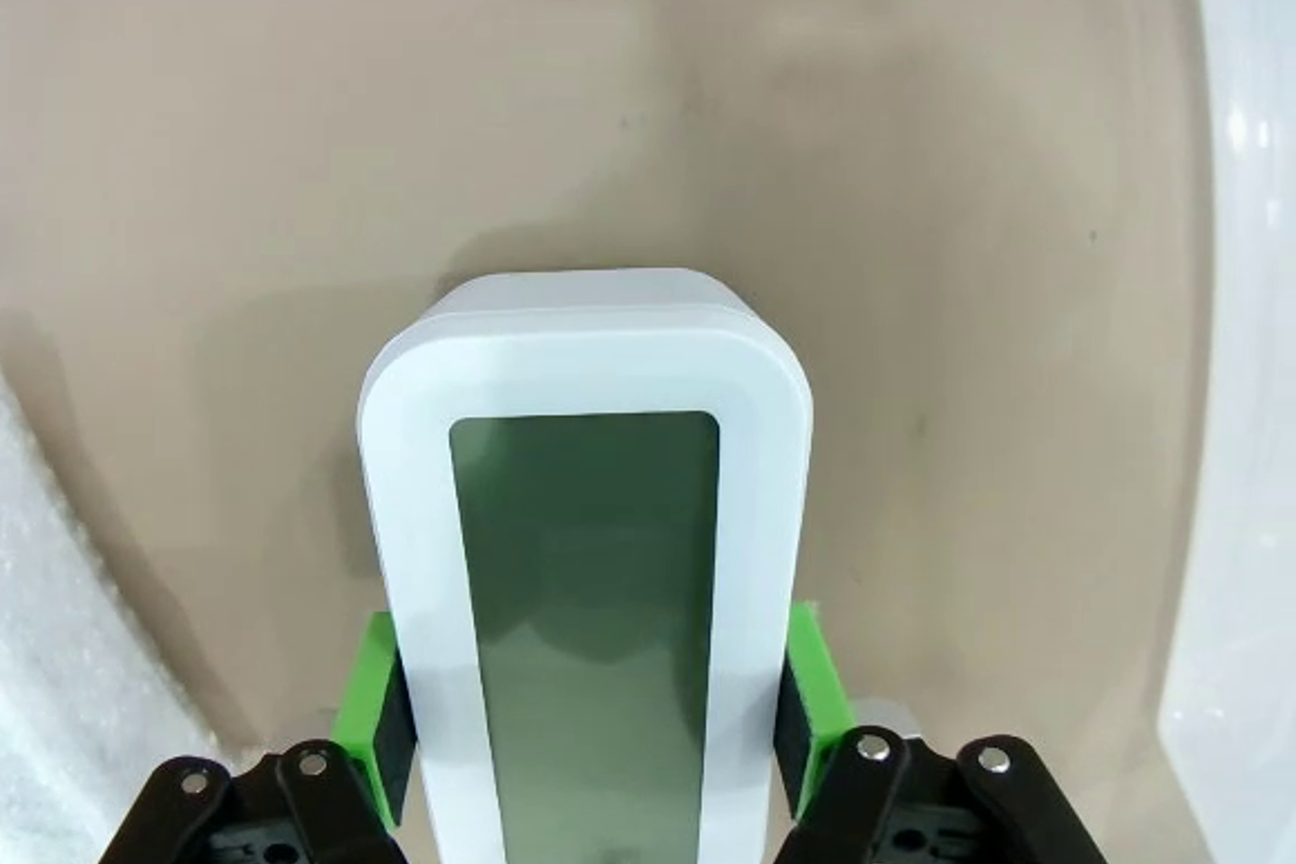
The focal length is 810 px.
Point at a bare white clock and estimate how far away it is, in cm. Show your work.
Position in the image: (582, 532)
Edges: (387, 589), (789, 589)
Apparent size = 789 - 387 = 402 px
Real size ≈ 6.0 cm
Distance from the camera = focal length · real size / apparent size = 810 · 6.0 / 402 = 12.1 cm
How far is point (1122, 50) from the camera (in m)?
0.139
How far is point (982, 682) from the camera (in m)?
0.201
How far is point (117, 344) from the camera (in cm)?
16.7
